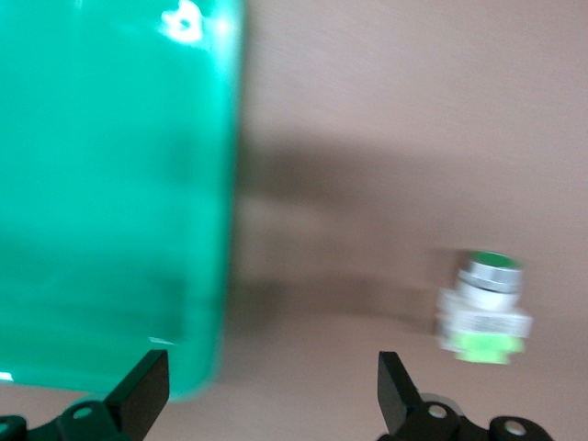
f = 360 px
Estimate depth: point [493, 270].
~20.6cm
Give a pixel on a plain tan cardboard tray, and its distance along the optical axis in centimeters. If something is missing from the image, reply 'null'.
null
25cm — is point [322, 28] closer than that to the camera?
yes
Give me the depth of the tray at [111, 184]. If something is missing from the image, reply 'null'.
~21.1cm
